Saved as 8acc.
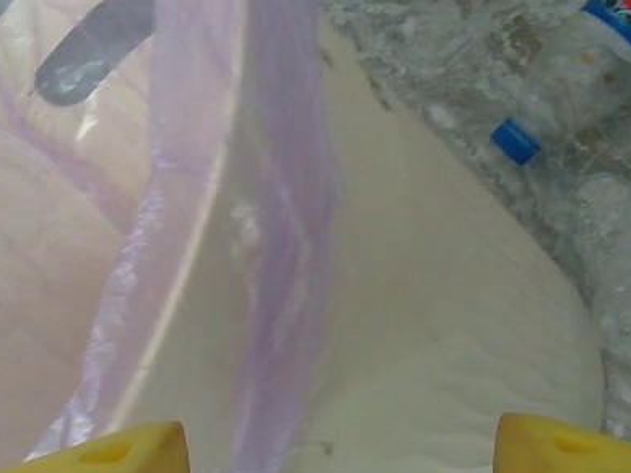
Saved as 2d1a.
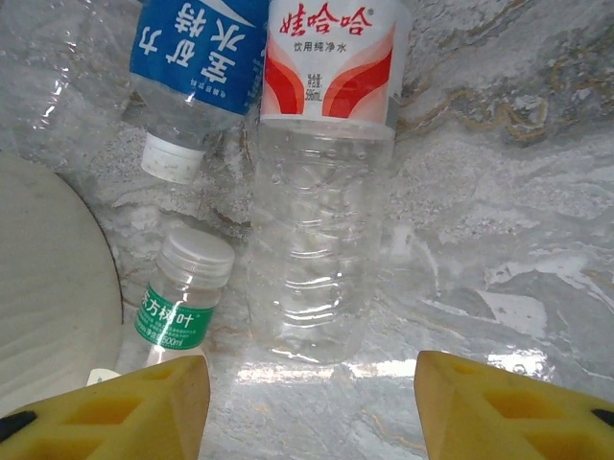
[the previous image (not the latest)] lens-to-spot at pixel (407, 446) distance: 20 centimetres
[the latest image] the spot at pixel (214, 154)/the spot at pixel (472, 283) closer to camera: The spot at pixel (472, 283)
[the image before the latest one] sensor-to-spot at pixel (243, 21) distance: 14 centimetres
